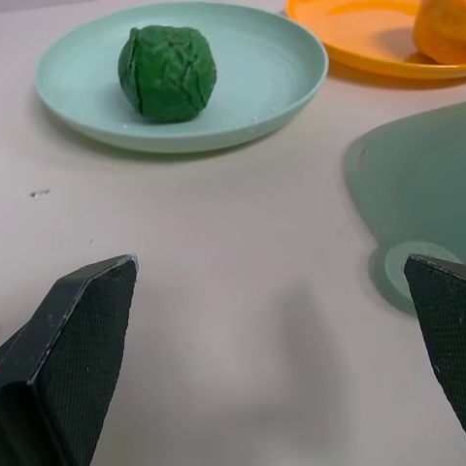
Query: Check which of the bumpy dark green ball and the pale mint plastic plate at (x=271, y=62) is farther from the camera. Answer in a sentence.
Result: Ranking the bumpy dark green ball and the pale mint plastic plate at (x=271, y=62) by depth, the farther comes out as the pale mint plastic plate.
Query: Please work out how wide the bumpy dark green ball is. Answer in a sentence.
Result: For the bumpy dark green ball, the width is 2.3 in.
